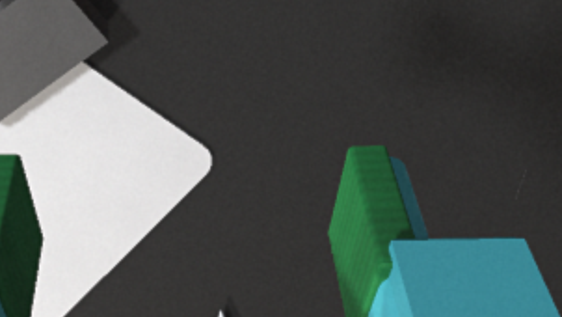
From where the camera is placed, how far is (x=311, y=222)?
0.47 meters

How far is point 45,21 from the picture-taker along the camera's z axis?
0.32 m

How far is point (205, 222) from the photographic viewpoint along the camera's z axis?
0.45 m

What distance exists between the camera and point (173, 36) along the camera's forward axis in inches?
14.56

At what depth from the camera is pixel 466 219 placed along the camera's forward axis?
492mm

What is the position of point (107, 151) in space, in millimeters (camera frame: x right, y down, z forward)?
(-108, -4, 399)

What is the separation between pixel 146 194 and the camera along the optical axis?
1.387ft

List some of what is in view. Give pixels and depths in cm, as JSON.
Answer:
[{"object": "block", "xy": [13, 51], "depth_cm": 32.5}]

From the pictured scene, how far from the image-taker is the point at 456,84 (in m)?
0.43

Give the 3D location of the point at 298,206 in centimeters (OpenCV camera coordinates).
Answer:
(1.0, 3.2, 45.6)

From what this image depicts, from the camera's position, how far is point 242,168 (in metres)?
0.43
